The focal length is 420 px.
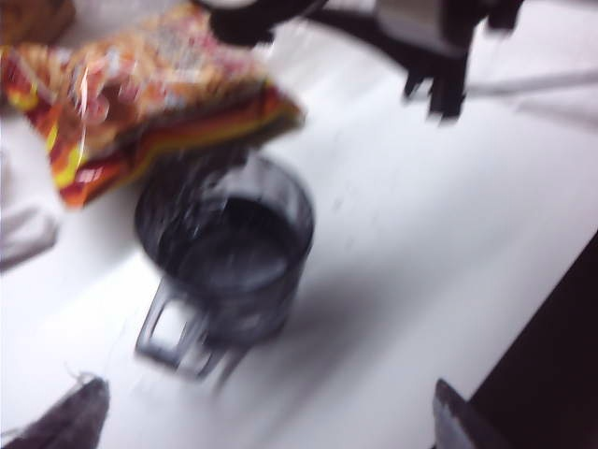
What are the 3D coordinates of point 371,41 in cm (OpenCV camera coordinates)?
(3.0, -8.6, 19.9)

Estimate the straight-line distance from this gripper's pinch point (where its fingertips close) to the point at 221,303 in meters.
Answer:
0.081

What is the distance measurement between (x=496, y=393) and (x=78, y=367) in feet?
0.777

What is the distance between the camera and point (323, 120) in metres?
0.347

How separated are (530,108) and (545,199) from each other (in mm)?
100

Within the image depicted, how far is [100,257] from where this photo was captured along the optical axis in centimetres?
26.5

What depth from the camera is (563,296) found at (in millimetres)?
288

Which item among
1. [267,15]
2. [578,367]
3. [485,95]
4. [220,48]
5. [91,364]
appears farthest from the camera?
[485,95]

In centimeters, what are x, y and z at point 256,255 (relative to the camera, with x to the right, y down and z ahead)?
(-2.7, 1.6, 22.3)

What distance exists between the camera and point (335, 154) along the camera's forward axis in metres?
0.330

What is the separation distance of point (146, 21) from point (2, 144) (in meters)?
0.134

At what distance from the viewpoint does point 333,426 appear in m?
0.232

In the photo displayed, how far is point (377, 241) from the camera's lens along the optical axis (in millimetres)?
294

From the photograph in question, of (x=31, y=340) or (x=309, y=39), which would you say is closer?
(x=31, y=340)

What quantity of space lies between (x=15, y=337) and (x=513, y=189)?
0.349 meters

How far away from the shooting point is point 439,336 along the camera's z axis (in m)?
0.264

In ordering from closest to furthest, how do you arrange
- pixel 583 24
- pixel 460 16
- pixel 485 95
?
pixel 460 16, pixel 485 95, pixel 583 24

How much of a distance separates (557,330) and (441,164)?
0.143 m

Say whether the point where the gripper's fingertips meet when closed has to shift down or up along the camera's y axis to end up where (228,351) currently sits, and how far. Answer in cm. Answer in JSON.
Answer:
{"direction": "down", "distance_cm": 3.5}

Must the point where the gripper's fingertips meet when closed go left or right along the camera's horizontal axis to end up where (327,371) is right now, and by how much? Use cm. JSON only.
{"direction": "right", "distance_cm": 2.1}

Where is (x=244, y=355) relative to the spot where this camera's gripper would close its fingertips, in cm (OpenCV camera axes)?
(-2.7, 3.7, 15.0)

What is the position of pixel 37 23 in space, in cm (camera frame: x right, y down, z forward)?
(-20.6, -15.5, 32.5)

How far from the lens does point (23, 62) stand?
0.260 metres

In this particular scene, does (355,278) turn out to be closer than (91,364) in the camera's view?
No

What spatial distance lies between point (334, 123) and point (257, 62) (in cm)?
7.7

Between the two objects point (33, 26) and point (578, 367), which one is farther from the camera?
point (33, 26)

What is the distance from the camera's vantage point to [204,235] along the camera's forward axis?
22.6 cm
